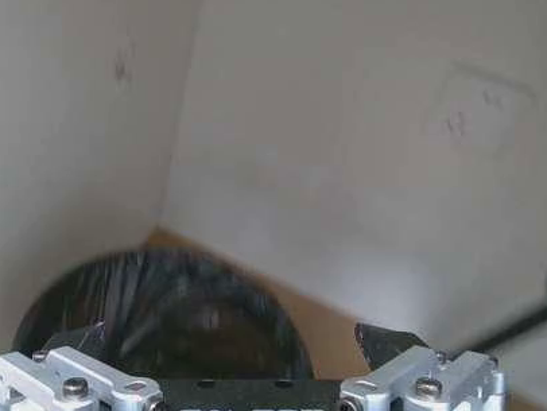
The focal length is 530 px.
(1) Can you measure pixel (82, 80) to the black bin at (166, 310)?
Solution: A straight line from pixel (82, 80) to the black bin at (166, 310) would be 24 centimeters long.
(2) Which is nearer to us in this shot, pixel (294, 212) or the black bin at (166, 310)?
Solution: Of the two, pixel (294, 212) and the black bin at (166, 310), the one nearest the camera is the black bin at (166, 310).
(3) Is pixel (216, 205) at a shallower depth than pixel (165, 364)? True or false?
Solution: false
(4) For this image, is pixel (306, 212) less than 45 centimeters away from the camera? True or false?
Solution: false
